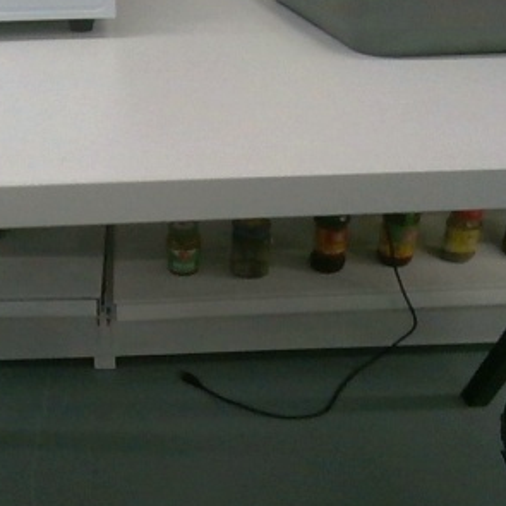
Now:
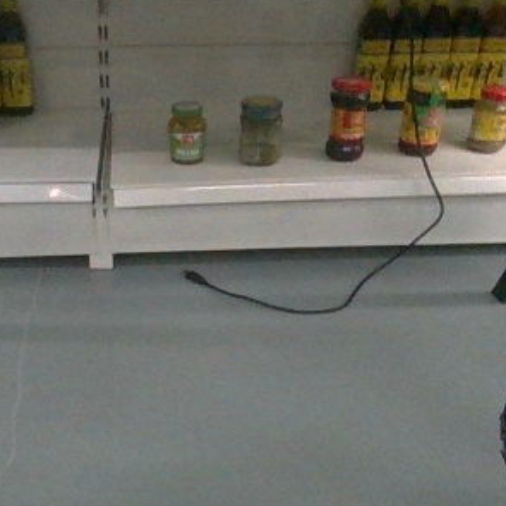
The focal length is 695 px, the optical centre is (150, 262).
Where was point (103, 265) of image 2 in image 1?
[107, 365]
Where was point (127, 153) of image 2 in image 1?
[129, 260]
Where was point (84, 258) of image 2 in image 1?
[90, 360]
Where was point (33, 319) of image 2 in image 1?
[43, 425]
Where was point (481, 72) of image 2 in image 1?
hidden
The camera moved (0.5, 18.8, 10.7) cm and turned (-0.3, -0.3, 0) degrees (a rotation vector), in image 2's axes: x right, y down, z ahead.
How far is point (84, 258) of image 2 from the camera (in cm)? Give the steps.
Same point in image 1: (90, 360)
Lens distortion: small
With the camera's turn undone = (90, 360) rotated by (0.3, 0.3, 0) degrees = (94, 356)
Shift in y = 356 - 258 = 98 px
Pixels from centre = 356 - 262 = 94 px
Depth = (focal length · move down - pixels from centre · move ahead) / shift = (695 · 18.8 - 94 · 10.7) / 98 = (13066 - 1005.8) / 98 = 12060.2 / 98 = 123.1 cm
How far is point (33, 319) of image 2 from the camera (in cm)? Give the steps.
Same point in image 1: (43, 425)
Lens distortion: small
With the camera's turn undone = (43, 425) rotated by (0.3, 0.3, 0) degrees = (47, 421)
Shift in y = 421 - 319 = 102 px
Pixels from centre = 421 - 262 = 159 px
Depth = (focal length · move down - pixels from centre · move ahead) / shift = (695 · 18.8 - 159 · 10.7) / 102 = (13066 - 1701.3) / 102 = 11364.7 / 102 = 111.4 cm
